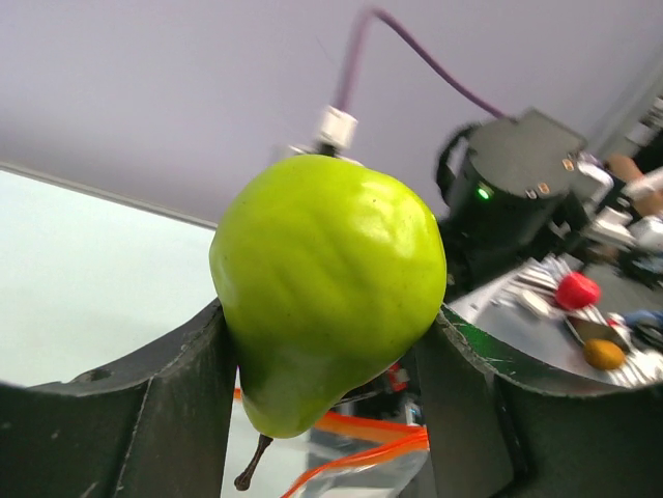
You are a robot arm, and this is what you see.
Q: How far is the green pear at <327, 285> from where the picture was taken? Reply in plain English.
A: Relative to the camera, the green pear at <327, 285> sits at a depth of 0.094 metres.
Q: checking depth order, the spot at <345, 245> or the spot at <166, 78> nearer the camera? Reply in plain English.
A: Weighing the spot at <345, 245> against the spot at <166, 78> for camera distance, the nearer is the spot at <345, 245>.
Q: Depth estimate for the spot at <383, 264>, please. Reply in plain English.
A: By my estimate, the spot at <383, 264> is 0.094 metres from the camera.
